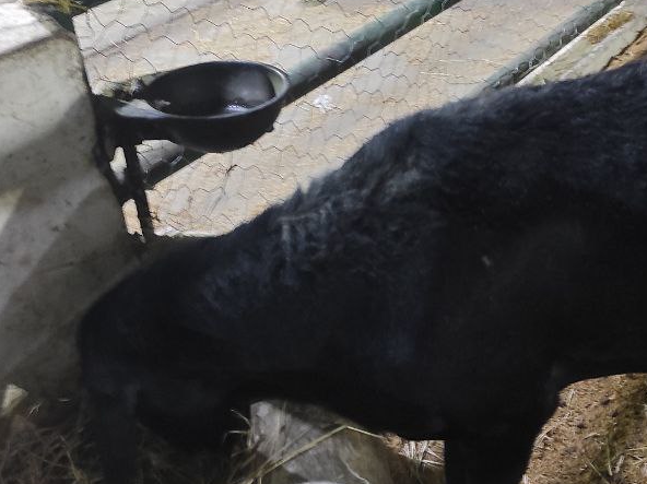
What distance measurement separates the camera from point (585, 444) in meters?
2.53

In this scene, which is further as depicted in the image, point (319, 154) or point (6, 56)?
point (319, 154)

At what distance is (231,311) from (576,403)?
4.23ft

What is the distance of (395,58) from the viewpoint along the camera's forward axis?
4564 mm

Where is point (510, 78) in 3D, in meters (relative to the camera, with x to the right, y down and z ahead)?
(0.71, -0.62, 3.58)

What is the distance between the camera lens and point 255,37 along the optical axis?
4.89 meters

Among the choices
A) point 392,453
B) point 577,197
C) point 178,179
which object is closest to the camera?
point 577,197

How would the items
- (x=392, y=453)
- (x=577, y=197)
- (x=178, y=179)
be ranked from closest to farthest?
(x=577, y=197) < (x=392, y=453) < (x=178, y=179)

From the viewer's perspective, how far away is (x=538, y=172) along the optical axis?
1.68m

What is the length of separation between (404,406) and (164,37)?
3594 mm

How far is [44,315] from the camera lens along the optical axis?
2.13 m

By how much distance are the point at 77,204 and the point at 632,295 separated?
3.77 feet

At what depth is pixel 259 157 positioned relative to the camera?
3924 mm

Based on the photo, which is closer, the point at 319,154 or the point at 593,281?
the point at 593,281

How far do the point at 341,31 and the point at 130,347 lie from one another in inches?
129

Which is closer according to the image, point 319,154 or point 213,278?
point 213,278

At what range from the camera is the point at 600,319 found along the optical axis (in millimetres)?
1785

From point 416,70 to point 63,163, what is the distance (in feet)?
8.75

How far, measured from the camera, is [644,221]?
5.53 ft

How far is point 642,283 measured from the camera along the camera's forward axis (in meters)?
1.75

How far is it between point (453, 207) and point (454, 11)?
3619mm

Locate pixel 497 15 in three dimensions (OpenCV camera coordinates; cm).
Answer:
(91, -118, 496)

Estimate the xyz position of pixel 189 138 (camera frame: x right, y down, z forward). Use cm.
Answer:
(-26, -20, 192)
